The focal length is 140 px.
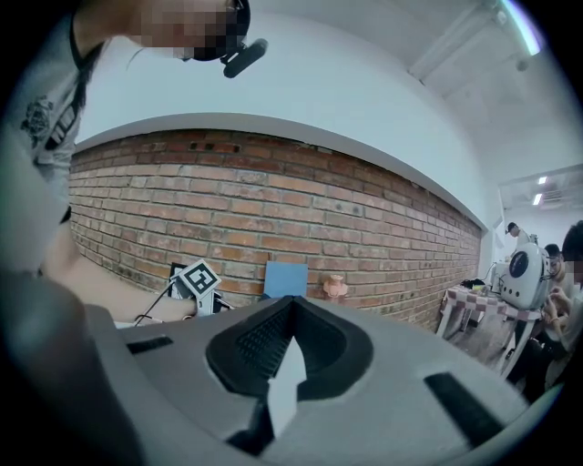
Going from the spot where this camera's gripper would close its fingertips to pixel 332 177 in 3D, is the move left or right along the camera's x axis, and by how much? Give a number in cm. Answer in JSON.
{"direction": "right", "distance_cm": 17.3}

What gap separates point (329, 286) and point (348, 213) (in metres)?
0.31

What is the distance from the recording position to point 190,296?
0.21 meters

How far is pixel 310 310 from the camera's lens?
0.08 m

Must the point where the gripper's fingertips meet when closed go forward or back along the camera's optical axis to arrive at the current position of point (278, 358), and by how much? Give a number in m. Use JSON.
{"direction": "back", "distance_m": 0.025}

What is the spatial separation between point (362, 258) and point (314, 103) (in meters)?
0.65

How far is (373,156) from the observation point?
19.13 inches

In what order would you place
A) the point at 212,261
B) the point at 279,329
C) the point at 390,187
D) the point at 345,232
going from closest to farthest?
the point at 279,329
the point at 212,261
the point at 345,232
the point at 390,187

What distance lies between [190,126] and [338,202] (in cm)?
68.2

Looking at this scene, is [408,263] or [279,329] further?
[408,263]

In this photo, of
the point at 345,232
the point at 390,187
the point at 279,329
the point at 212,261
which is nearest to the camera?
the point at 279,329

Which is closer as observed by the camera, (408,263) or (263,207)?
(263,207)

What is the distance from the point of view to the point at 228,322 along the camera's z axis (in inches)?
2.52

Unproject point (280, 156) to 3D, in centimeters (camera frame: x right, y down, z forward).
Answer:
(-5.0, -30.0, 51.3)

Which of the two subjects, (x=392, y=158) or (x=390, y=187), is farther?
(x=390, y=187)

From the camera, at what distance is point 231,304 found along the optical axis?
1.497 ft

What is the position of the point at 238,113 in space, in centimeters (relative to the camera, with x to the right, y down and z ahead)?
(-17.8, -38.4, 35.3)

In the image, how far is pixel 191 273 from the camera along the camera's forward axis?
0.22 m

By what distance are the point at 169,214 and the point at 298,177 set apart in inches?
20.84

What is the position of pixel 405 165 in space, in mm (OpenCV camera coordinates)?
(504, -291, 476)

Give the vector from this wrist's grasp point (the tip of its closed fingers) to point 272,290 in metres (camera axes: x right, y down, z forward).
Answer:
(-0.062, 0.158, 0.347)

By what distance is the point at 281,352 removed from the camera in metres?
0.09

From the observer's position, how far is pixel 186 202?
44.4 centimetres

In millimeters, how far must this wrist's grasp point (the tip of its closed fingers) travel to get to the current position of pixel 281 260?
397

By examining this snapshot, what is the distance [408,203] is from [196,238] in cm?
103.1

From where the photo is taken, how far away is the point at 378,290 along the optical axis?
22.33 inches

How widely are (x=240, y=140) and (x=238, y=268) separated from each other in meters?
0.51
